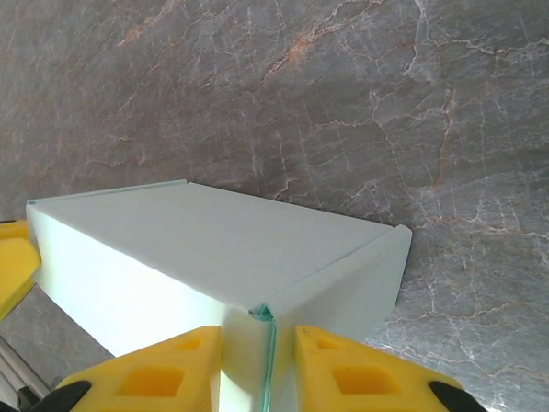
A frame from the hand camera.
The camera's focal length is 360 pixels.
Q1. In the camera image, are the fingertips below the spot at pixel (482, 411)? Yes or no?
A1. No

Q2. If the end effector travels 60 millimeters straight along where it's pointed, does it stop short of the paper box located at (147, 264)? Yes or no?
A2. No

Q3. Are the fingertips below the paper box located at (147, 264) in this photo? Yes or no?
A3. Yes

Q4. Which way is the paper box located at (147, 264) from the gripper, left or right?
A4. left

